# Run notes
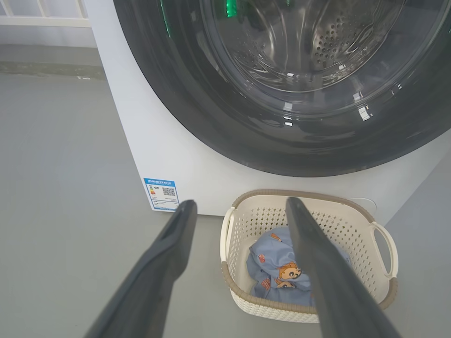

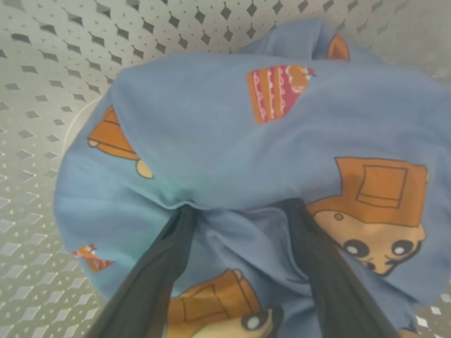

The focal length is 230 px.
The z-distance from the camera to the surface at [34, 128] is 11.5cm.
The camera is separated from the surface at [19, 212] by 12.3cm.
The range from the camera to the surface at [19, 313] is 11.9cm.
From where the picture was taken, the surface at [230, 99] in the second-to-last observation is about 34.3cm away.
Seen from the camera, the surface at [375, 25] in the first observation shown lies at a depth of 28.4cm.
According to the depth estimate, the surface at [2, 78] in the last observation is 9.1cm from the camera.
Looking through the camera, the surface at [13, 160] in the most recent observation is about 11.6cm away.
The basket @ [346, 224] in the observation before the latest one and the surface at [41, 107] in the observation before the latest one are 113.3cm apart.
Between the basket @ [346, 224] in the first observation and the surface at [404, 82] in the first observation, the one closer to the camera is the surface at [404, 82] in the first observation.
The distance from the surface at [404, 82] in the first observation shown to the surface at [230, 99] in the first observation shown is 23.7cm.
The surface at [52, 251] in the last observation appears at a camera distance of 13.6cm.
